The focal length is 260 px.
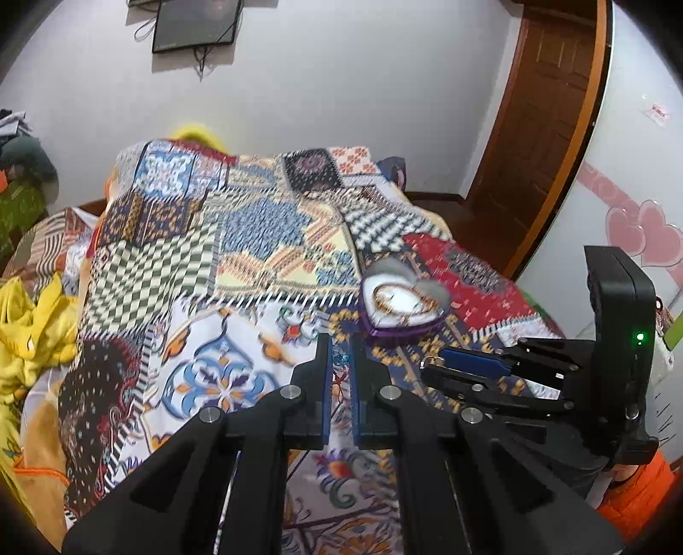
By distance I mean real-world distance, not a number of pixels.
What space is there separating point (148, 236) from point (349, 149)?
0.628 meters

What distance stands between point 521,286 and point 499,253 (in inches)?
27.78

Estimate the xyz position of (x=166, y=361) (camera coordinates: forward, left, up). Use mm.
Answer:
(168, 141, -69)

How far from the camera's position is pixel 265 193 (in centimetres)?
52.1

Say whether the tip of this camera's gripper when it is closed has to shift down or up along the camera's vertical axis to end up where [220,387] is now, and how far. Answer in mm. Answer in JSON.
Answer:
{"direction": "down", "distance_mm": 47}

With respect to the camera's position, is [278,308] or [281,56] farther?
[281,56]

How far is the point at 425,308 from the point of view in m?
0.265

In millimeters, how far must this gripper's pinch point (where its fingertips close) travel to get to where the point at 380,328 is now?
112

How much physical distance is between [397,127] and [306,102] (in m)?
0.626

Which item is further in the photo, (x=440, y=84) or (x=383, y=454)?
(x=440, y=84)

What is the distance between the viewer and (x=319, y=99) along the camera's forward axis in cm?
118.3

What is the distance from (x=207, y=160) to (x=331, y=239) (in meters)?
0.391

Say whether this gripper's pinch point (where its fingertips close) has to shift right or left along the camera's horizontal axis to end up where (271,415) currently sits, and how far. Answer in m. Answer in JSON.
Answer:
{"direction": "left", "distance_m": 0.020}

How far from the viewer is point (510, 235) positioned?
1.669 metres

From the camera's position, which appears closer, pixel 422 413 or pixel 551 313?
pixel 422 413

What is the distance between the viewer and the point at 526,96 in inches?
48.06

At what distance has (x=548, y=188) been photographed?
1.290 m

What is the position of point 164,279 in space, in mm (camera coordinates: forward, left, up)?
(278, 226, -5)

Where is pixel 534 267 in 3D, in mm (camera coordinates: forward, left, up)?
(1041, -942, 38)

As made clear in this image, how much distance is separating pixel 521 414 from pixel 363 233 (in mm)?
310

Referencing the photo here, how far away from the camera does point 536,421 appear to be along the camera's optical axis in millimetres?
96

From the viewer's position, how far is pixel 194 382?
156 millimetres

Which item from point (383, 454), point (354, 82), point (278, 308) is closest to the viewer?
point (383, 454)

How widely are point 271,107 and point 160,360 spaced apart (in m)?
1.342

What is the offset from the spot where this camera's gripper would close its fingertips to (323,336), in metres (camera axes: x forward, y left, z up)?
(-0.014, 0.008, 0.007)

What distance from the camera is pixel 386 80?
121.4cm

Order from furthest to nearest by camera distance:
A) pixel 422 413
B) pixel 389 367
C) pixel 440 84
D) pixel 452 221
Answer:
pixel 452 221 > pixel 440 84 > pixel 389 367 > pixel 422 413
